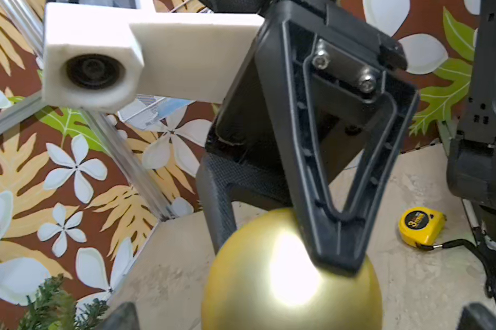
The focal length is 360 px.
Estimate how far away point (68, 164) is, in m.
0.78
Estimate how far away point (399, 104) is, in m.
0.14
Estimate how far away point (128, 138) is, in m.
0.89
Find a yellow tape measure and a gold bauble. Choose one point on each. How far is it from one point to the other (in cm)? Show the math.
Yellow tape measure: at (420, 225), depth ≈ 50.9 cm
Gold bauble: at (289, 320), depth ≈ 9.1 cm
Gap across the image ≈ 19.6 cm
Depth gap = 50.9 − 9.1 = 41.8 cm
Total distance = √(gap across the image² + depth gap²) = √(19.6² + 41.8²) = 46.2 cm
